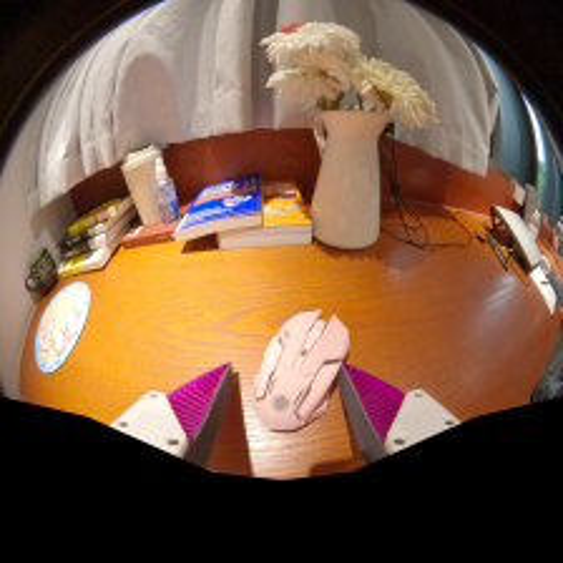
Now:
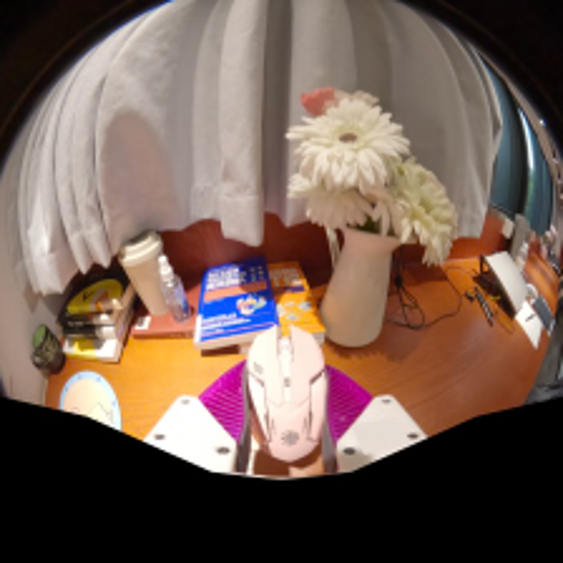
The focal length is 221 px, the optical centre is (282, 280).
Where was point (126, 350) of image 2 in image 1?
[114, 259]
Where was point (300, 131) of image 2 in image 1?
[271, 38]
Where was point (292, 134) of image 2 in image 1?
[265, 40]
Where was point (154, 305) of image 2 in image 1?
[147, 213]
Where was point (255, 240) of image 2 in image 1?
[239, 126]
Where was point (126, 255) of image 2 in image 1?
[128, 160]
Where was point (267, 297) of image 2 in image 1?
[254, 195]
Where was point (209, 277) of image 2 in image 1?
[205, 191]
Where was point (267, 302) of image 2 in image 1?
[253, 197]
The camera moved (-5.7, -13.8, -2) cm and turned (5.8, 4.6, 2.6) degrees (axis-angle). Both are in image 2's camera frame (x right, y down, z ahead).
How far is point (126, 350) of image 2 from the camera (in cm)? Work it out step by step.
Same point in image 1: (114, 259)
Lens distortion: too large to triangulate
Depth ≈ 34.7 cm
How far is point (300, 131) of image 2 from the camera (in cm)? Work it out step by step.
Same point in image 1: (271, 38)
Lens distortion: too large to triangulate
Depth ≈ 17.4 cm
